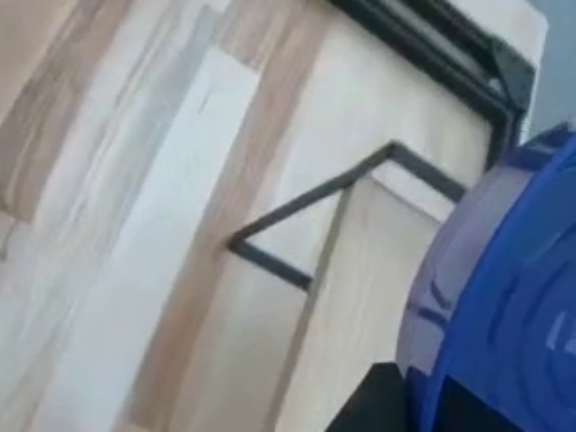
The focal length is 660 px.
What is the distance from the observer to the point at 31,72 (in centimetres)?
42.2

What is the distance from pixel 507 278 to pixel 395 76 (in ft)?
1.565

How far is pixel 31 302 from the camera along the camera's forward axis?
0.381 metres

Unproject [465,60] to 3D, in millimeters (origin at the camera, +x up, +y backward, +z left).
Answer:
(142, -604, -163)

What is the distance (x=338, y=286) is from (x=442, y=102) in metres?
0.339

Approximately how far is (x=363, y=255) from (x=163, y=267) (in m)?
0.157

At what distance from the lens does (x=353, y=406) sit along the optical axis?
86 mm

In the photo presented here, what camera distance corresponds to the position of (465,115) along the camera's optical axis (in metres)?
0.606

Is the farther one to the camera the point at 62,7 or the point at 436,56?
the point at 436,56

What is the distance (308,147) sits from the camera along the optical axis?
50.7 cm

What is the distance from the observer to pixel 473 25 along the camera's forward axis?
614 millimetres

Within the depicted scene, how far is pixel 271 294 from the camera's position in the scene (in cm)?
45.5

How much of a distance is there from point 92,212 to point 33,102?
74mm

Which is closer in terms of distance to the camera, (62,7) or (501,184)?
(501,184)

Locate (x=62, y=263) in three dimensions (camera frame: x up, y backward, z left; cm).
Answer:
(-2.9, -39.5, 13.1)

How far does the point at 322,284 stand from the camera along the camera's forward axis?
0.993ft

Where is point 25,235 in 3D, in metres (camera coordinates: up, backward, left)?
(-0.012, -0.390, 0.149)

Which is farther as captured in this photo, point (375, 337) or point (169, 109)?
point (169, 109)

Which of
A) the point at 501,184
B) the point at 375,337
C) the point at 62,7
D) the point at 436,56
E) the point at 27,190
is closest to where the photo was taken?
the point at 501,184

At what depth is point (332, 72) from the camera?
1.774ft

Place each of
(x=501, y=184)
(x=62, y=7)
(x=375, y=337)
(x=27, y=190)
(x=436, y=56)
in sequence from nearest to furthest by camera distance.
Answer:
(x=501, y=184)
(x=375, y=337)
(x=27, y=190)
(x=62, y=7)
(x=436, y=56)

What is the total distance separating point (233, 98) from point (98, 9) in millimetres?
104
